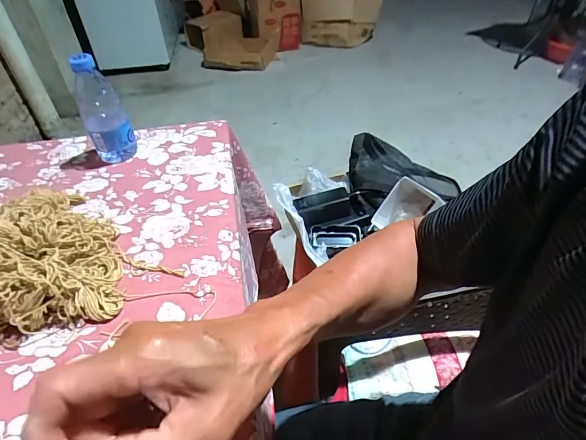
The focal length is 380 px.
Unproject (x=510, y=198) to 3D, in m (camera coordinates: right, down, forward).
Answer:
(0.159, -0.016, 0.279)

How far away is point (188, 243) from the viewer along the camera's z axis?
485mm

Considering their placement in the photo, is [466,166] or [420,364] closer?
[420,364]

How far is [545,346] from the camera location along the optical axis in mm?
231

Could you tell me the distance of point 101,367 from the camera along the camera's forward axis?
0.19 meters

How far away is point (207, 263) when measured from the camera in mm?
456

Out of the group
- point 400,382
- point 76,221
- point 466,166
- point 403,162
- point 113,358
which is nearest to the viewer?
point 113,358

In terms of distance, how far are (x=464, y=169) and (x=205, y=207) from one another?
1.65 metres

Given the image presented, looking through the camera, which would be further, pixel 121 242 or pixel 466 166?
pixel 466 166

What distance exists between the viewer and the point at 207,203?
1.774 ft

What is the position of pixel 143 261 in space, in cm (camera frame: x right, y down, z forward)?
(-18.1, 5.0, 46.1)

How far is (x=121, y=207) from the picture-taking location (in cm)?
54.0

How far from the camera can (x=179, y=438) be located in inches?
7.52

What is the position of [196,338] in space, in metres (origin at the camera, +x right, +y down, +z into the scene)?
(-0.054, 0.067, 0.215)

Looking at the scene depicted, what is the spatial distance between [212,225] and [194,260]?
65 mm

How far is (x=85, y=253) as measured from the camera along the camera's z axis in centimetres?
43.5

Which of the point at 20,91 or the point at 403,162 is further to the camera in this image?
the point at 20,91

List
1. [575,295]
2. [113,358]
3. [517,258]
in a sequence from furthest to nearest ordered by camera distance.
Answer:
[517,258]
[575,295]
[113,358]

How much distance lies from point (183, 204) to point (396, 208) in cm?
44.3

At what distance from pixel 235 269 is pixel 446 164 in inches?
65.79

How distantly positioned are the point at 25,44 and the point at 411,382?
2.77 m

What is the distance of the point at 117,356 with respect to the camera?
0.636 feet

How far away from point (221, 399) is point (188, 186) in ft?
1.35
